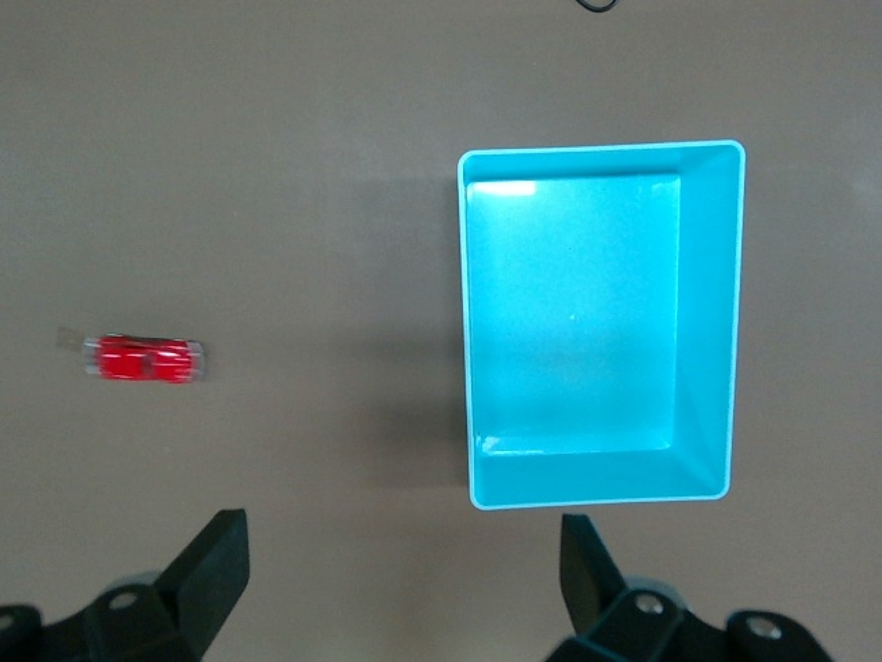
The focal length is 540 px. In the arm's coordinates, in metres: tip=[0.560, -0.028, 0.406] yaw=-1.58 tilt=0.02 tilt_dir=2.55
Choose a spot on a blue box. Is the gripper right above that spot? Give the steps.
Blue box: at (601, 251)
Going straight down, the gripper lands at: (433, 339)
Error right in the image ≈ 0.174 m
Error up in the image ≈ 0.090 m
Image right, in the arm's axes = (cos(yaw), sin(yaw)) = (cos(-1.58), sin(-1.58)) = (-0.009, -1.000)
Image up, in the arm's axes = (-sin(yaw), cos(yaw)) = (1.000, -0.009)
Move = error right × image right + error up × image up = 0.174 × (-0.009, -1.000) + 0.090 × (1.000, -0.009) = (0.088, -0.175) m
New position = tip + move = (0.560, -0.028) + (0.088, -0.175) = (0.648, -0.203) m
Distance to move = √(0.088² + (-0.175)²) = 0.196 m
Lined up (within 0.02 m)? 0.196 ≥ 0.02, so no
